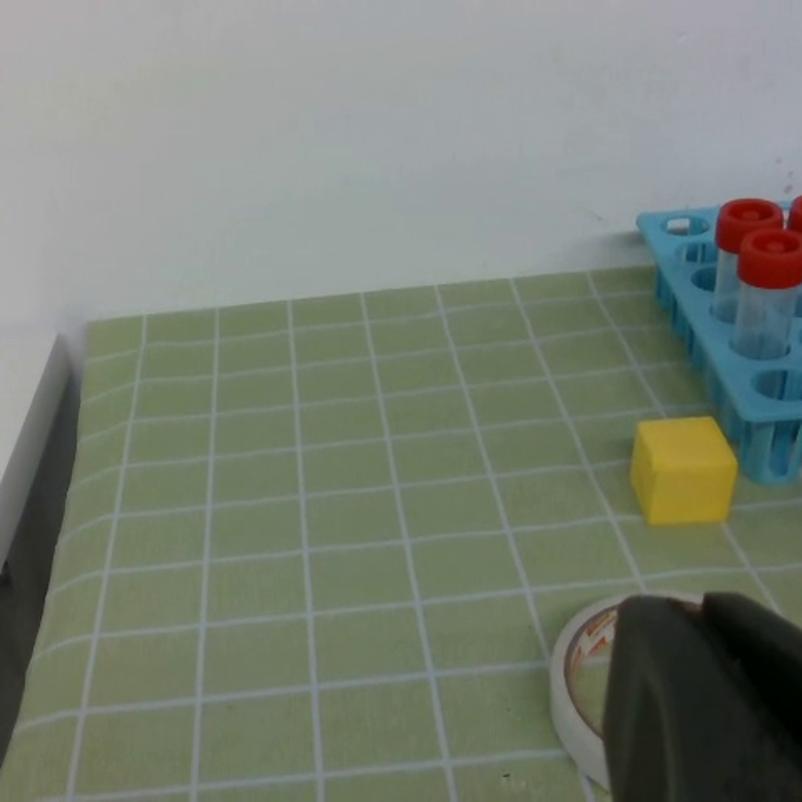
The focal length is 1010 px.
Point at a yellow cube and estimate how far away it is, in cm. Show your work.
Pixel: (684, 472)
Opposite edges: (630, 472), (737, 468)
Size in the image = √((737 − 630)² + (472 − 468)²) = 107 px
True size ≈ 5.1 cm
Depth = focal length × true size / size in the image = 1010 × 5.1 / 107 = 48.1 cm
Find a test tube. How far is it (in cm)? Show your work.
Pixel: (742, 216)
Opposite edges: (714, 292), (759, 199)
Size in the image = √((759 − 714)² + (292 − 199)²) = 103 px
True size ≈ 5.4 cm
Depth = focal length × true size / size in the image = 1010 × 5.4 / 103 = 53.0 cm
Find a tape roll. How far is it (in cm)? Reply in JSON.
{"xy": [590, 630], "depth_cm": 42.7}
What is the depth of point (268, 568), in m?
0.500
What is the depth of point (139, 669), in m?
0.456
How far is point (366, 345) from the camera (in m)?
0.661
